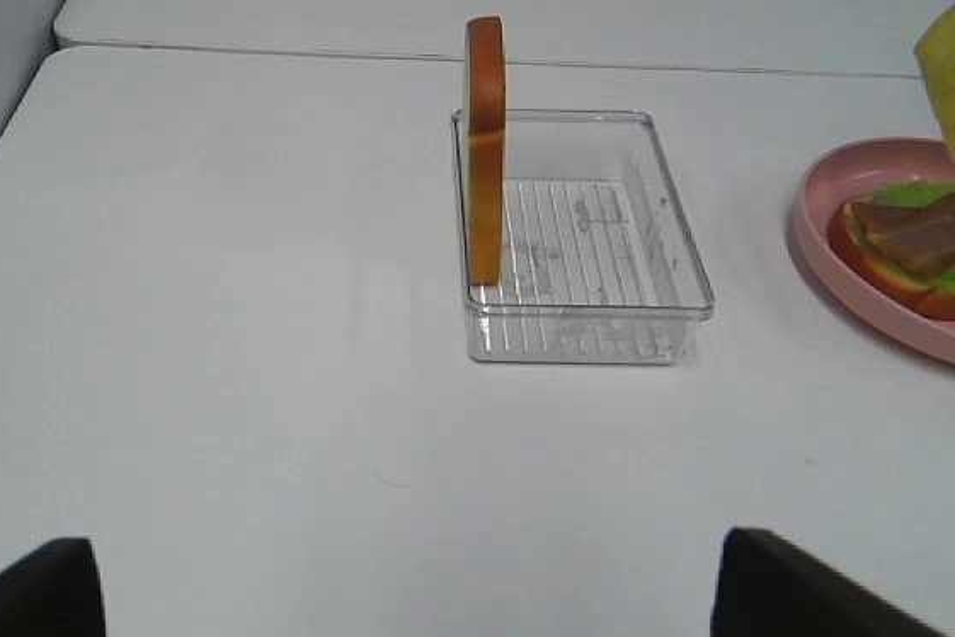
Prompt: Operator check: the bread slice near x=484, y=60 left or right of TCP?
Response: right

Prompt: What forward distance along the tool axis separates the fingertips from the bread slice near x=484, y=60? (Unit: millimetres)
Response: 379 millimetres

